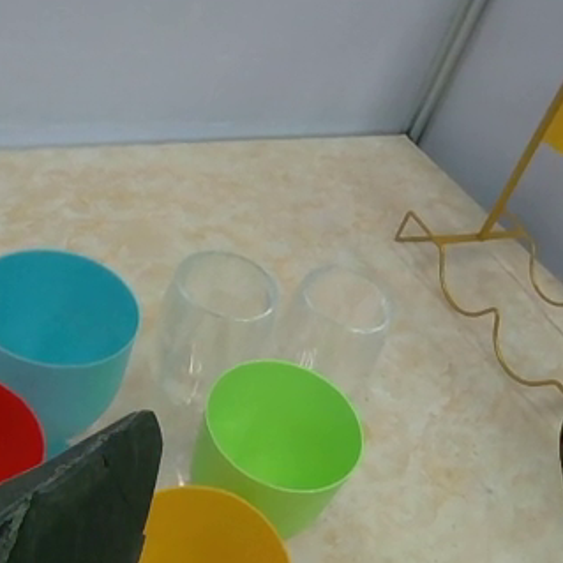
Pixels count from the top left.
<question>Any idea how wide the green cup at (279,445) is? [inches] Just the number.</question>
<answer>3.2</answer>
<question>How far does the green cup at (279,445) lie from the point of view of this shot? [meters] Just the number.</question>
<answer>0.406</answer>
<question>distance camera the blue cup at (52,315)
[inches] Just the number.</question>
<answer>15.4</answer>
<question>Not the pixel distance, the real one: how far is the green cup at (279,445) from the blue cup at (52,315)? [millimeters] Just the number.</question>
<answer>150</answer>
